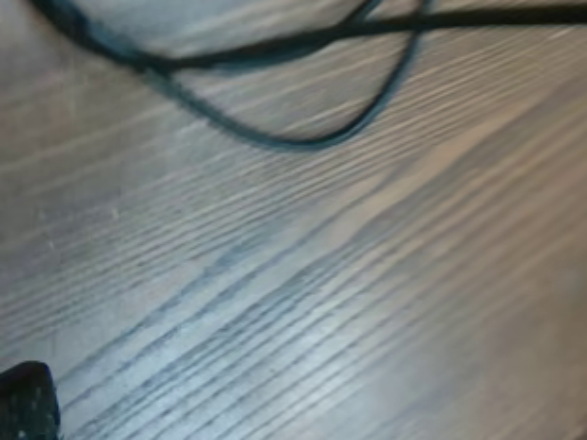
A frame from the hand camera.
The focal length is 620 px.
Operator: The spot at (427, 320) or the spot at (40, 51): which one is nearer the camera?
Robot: the spot at (40, 51)
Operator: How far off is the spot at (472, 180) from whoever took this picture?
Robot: 25.9 cm
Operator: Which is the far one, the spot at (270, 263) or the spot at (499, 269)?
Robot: the spot at (499, 269)
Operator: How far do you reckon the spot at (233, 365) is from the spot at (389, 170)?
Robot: 9.8 cm
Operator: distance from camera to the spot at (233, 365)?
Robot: 24.7 cm
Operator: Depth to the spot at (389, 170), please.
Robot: 24.5 cm
